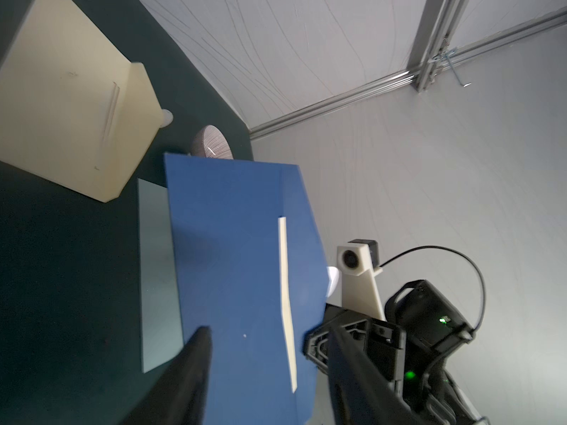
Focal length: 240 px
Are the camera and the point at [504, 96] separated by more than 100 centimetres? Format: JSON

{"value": false}

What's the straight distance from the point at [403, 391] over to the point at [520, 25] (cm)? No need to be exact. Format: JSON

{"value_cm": 90}

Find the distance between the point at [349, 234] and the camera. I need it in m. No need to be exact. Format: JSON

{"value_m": 0.74}

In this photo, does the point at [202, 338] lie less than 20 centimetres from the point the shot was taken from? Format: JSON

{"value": true}

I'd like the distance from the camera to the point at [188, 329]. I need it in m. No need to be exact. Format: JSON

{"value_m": 0.12}

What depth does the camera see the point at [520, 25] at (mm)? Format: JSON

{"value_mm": 655}

